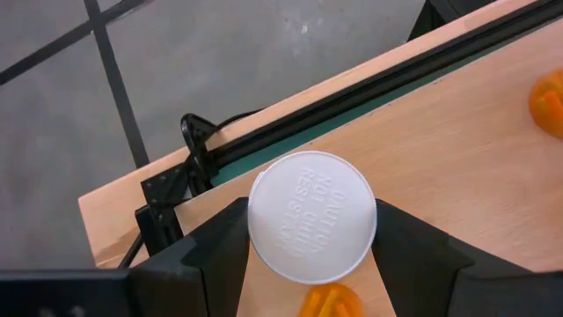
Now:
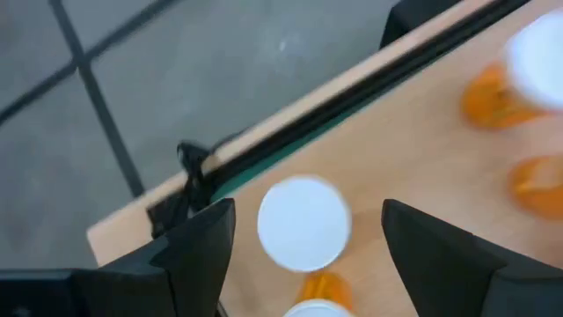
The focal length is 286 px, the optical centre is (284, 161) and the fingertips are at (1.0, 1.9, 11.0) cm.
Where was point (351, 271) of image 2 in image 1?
[365, 287]
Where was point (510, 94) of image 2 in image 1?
out of view
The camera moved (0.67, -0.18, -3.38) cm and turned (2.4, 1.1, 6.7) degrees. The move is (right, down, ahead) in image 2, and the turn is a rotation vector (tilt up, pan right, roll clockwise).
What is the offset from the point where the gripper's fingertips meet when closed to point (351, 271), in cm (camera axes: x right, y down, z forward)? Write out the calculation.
In image 1: (365, 287)
Lens distortion: small
With the camera's turn undone = (365, 287) rotated by (-2.4, -1.1, -6.7) degrees = (376, 291)
Disparity in x = 376 − 351 = 25 px
Pixels from centre = 376 − 284 = 92 px
Depth = (focal length × move right − pixels from centre × move ahead) ÷ disparity = (286 × 0.67 − 92 × (-3.38)) ÷ 25 = (191.62 − (-310.96)) ÷ 25 = 502.58 ÷ 25 = 20.1 cm
Right of the camera = (x − centre x) × depth ÷ focal length = (351 − 284) × 20.1 ÷ 286 = 4.7 cm
Down from the camera = (y − centre y) × depth ÷ focal length = (271 − 161) × 20.1 ÷ 286 = 7.7 cm
From the fingertips = (right, down, depth) − fingertips = (4.7, 7.7, 20.1) − (1.0, 1.9, 11.0) = (3.7, 5.8, 9.1) cm
If I closed now, would that point be between the fingertips? no
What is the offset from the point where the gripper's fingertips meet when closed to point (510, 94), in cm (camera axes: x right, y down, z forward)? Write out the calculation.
In image 1: out of view, so can't triangulate
Estimated depth ≈ 14.2 cm
Right of the camera ≈ 11.4 cm
Down from the camera ≈ -3.3 cm
From the fingertips = (right, down, depth) − fingertips = (11.4, -3.3, 14.2) − (1.0, 1.9, 11.0) = (10.4, -5.2, 3.2) cm
If I closed now, would that point be between the fingertips? no
